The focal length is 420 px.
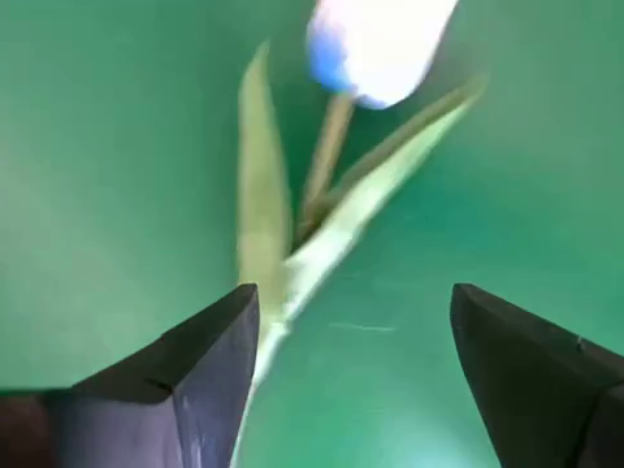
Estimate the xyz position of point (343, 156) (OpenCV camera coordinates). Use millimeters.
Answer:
(10, -24, 133)

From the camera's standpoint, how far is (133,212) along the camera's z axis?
5.97 inches

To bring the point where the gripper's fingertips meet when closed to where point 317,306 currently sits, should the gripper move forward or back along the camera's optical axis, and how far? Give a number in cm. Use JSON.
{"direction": "forward", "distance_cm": 4.1}

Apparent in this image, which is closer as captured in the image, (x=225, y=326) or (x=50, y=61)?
(x=225, y=326)

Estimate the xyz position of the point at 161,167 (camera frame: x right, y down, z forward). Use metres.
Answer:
(-0.052, -0.023, 0.145)

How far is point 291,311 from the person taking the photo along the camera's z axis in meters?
0.148

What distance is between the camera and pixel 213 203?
0.486 feet

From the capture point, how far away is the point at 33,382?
0.182 metres

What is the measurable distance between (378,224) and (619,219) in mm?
74

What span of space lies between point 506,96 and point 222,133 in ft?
0.289

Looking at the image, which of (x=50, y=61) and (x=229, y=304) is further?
(x=50, y=61)

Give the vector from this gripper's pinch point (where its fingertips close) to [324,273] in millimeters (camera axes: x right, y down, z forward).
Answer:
(-8, -4, 36)

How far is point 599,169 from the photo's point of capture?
125 mm

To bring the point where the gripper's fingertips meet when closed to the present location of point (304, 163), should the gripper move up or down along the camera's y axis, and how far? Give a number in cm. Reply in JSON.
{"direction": "up", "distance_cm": 4.1}

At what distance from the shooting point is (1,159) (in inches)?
6.04

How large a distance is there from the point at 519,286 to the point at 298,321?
0.077m

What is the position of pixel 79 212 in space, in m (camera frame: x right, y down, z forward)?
(-0.085, -0.008, 0.155)

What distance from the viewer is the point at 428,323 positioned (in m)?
0.146

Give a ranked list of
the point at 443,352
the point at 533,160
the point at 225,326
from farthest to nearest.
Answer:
the point at 443,352, the point at 533,160, the point at 225,326

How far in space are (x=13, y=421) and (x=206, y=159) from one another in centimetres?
11.7

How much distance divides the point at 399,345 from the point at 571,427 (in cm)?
9.0

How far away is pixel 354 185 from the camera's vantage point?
0.433ft

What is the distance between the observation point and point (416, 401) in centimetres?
15.6

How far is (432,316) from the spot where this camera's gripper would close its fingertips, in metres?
0.047

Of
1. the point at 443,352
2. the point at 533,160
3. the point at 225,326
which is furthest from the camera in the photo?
the point at 443,352

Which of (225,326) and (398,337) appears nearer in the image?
(225,326)

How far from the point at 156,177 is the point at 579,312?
15.0 cm
